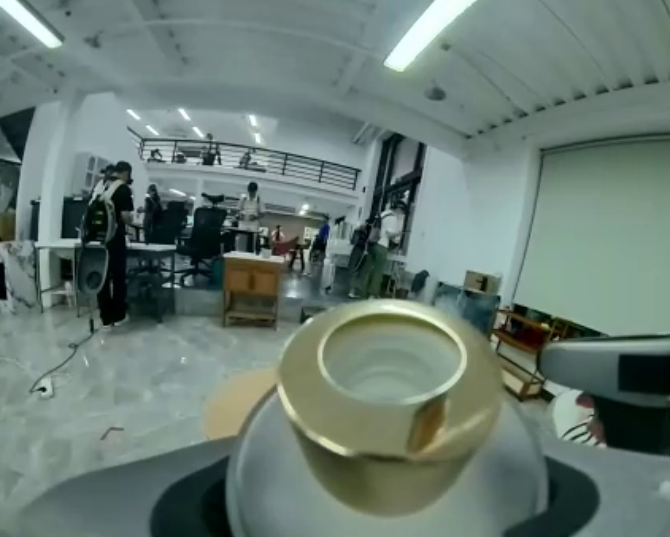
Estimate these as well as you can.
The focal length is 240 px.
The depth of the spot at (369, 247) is 10 ft.
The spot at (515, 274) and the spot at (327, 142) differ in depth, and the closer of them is the spot at (515, 274).
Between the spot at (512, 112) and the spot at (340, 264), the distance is 10 ft.
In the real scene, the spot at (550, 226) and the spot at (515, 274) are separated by 2 ft, point to point.
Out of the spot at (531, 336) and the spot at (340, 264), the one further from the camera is the spot at (340, 264).
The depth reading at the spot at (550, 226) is 6 ft.
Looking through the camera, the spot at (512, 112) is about 6 ft away.
